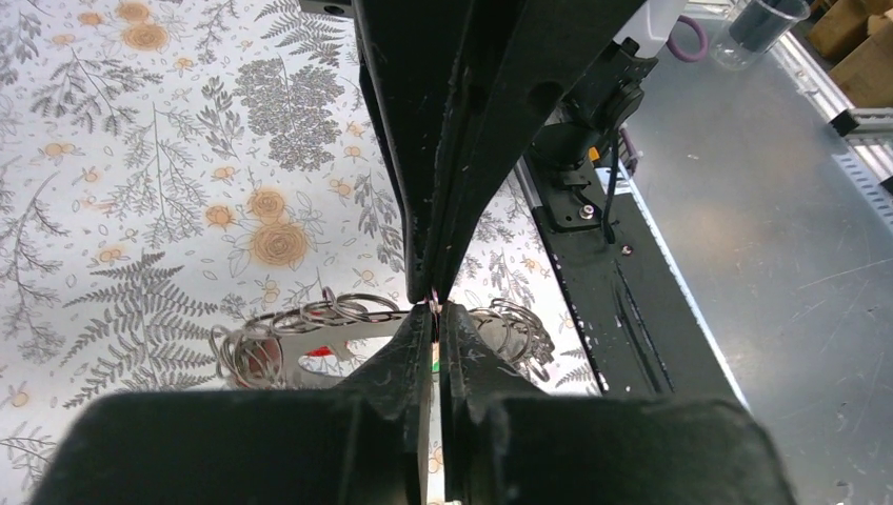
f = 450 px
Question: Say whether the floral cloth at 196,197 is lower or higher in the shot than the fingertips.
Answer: Higher.

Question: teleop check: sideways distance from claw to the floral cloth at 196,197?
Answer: Left by 8.3 inches.

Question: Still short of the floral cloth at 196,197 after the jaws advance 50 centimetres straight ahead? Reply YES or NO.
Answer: NO.

